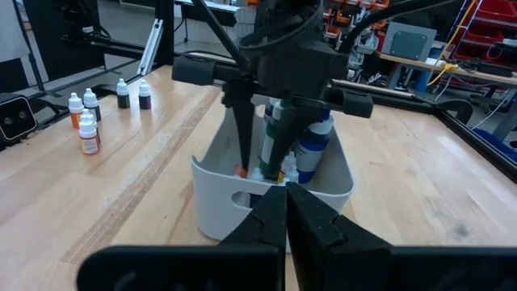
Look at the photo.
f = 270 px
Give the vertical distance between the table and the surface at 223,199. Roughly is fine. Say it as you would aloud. six centimetres
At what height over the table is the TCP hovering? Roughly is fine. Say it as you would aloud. fourteen centimetres
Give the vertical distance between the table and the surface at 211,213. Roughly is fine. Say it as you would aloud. four centimetres
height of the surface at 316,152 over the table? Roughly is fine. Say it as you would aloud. five centimetres
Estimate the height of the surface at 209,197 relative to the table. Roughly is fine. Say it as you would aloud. six centimetres
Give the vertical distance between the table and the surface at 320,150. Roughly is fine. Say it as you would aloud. five centimetres
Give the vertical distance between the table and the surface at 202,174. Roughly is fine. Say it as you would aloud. eight centimetres
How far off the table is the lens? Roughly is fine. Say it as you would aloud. twenty centimetres
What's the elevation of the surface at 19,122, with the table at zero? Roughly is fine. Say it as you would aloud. two centimetres
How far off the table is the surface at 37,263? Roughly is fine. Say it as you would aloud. zero centimetres
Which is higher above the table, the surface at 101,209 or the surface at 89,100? the surface at 89,100
